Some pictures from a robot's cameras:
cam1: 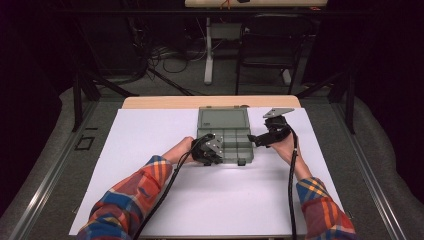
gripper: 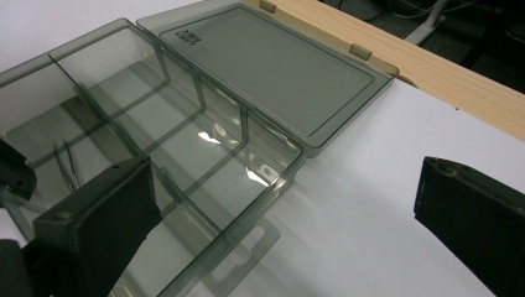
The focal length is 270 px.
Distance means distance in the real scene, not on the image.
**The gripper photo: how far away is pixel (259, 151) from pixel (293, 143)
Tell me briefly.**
approx 0.044m

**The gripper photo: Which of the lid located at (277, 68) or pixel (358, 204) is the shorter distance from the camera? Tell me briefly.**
Pixel (358, 204) is closest.

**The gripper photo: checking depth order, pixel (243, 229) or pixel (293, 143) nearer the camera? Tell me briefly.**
pixel (243, 229)

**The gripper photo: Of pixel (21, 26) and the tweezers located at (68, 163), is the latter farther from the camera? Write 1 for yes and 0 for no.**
0

